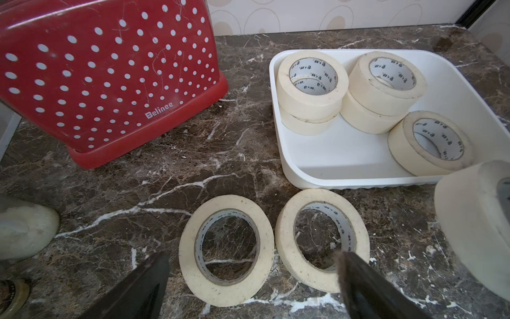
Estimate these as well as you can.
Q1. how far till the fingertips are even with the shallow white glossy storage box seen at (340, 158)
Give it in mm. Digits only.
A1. 222

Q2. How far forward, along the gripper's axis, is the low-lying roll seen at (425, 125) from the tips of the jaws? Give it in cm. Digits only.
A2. 26.1

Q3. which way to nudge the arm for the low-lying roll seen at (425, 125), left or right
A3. right

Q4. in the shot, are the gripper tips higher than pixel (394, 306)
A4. yes

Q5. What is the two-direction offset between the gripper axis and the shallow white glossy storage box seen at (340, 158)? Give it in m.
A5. 0.156 right, 0.055 down

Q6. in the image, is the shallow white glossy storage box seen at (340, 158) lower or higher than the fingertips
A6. higher

